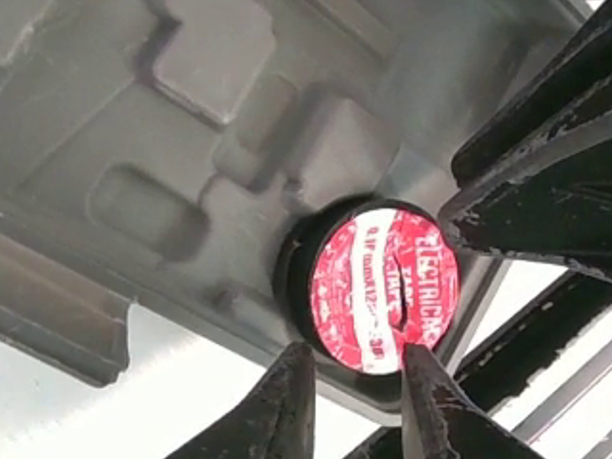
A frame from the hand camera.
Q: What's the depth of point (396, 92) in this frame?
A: ~19.6 centimeters
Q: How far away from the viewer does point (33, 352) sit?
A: ~13.3 centimeters
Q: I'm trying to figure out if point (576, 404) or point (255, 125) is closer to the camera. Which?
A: point (255, 125)
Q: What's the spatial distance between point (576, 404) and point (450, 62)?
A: ~12.2 centimeters
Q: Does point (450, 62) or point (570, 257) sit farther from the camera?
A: point (450, 62)
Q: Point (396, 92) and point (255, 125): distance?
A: ~4.0 centimeters
